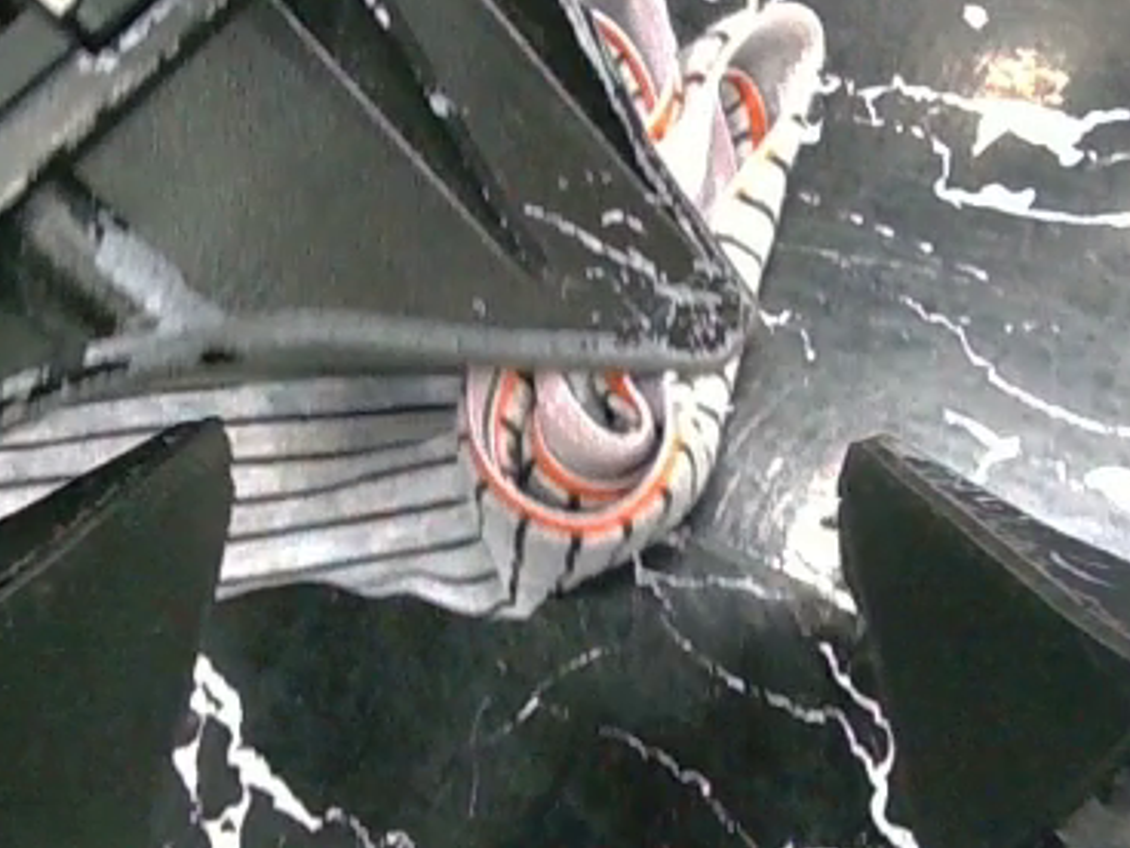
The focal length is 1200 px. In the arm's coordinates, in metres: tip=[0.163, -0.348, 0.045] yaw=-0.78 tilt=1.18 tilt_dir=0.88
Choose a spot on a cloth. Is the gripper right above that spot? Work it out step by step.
Cloth: at (486, 490)
Going straight down, the gripper lands at: (538, 475)
Offset right in the image ≈ -0.008 m
Offset up in the image ≈ 0.000 m
Image right, in the arm's axes = (cos(yaw), sin(yaw)) = (cos(-0.78), sin(-0.78)) = (0.711, -0.703)
Image up, in the arm's axes = (-sin(yaw), cos(yaw)) = (0.703, 0.711)
Move = offset right × image right + offset up × image up = -0.008 × (0.711, -0.703) + 0.000 × (0.703, 0.711) = (-0.006, 0.006) m
New position = tip + move = (0.163, -0.348) + (-0.006, 0.006) = (0.157, -0.342) m
Distance to move = √((-0.006)² + 0.006²) = 0.008 m
Lined up (within 0.02 m)? 0.008 < 0.02, so yes
